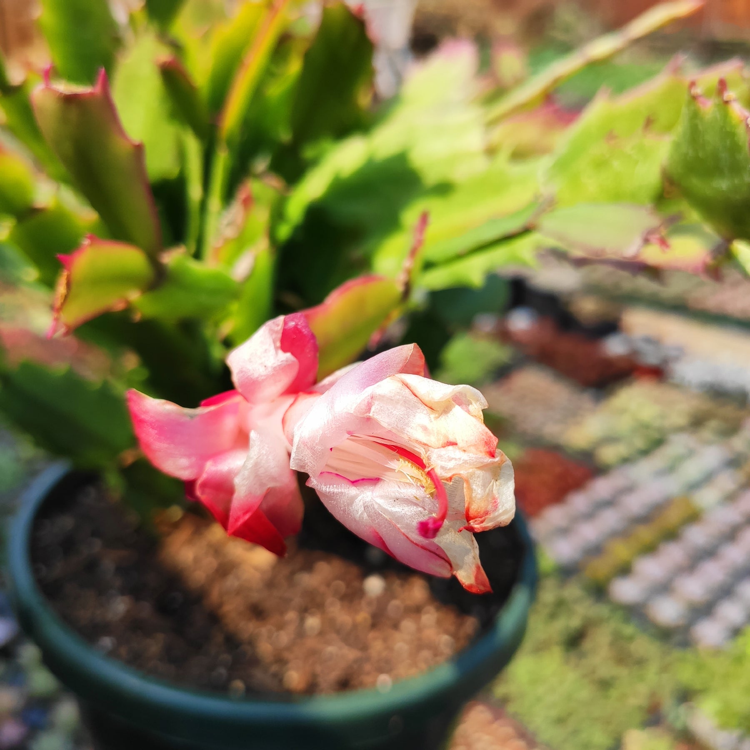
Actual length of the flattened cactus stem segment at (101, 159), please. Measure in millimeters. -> My estimate is 43 millimeters.
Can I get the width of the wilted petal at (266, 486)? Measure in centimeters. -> Somewhere near 1.1 centimeters.
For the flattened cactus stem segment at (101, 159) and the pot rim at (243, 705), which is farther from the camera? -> That's the pot rim.
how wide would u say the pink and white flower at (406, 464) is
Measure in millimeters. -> About 40 millimeters.
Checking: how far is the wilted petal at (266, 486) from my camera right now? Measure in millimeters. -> I'd say 168 millimeters.
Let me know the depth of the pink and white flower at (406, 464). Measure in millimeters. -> It's 158 millimeters away.
